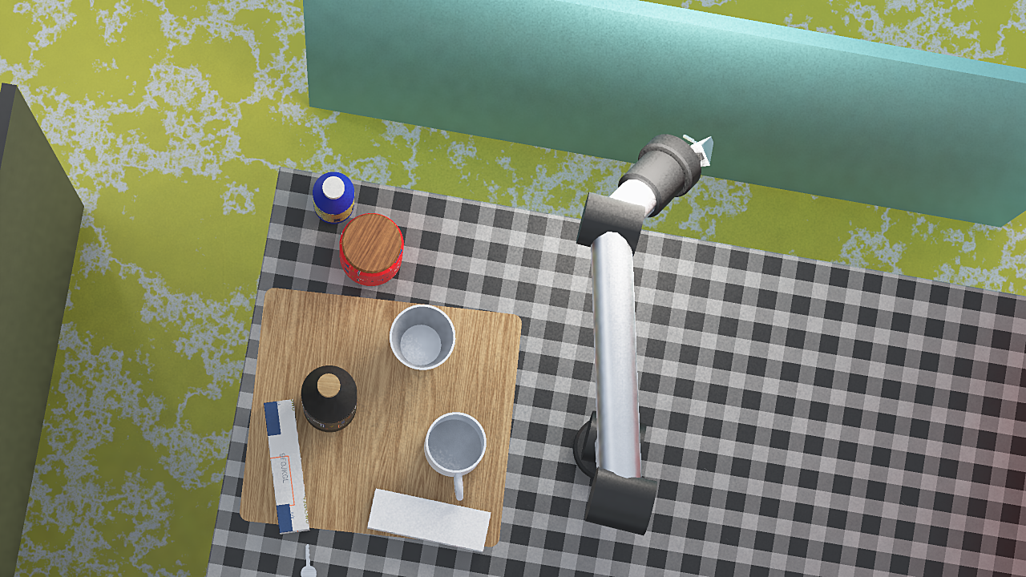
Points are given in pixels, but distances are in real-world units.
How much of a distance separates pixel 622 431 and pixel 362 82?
1.26 meters

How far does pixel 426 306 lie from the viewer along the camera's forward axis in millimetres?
4035

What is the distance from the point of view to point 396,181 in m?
4.98

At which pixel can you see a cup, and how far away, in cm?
(422, 336), 412.8 cm

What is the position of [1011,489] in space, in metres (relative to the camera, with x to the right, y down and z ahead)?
(0.713, 0.287, 4.153)

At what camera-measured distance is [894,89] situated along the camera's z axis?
13.556ft

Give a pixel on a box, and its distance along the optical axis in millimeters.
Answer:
[286, 466], 4058 millimeters

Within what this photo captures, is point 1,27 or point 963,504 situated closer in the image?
point 963,504

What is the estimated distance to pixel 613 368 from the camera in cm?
365.3

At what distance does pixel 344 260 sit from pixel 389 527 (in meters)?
0.38

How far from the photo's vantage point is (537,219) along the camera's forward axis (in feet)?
13.66

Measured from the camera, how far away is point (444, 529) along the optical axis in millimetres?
4065

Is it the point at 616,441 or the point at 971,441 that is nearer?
the point at 616,441

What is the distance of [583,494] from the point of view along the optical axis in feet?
13.51

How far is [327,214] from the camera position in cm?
406.6

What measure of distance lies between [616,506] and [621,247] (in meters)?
0.35

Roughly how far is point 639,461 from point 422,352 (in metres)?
0.59

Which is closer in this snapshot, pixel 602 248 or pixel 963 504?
pixel 602 248

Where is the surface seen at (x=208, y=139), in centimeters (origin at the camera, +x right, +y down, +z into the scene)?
(-52.2, -25.6, 497.0)
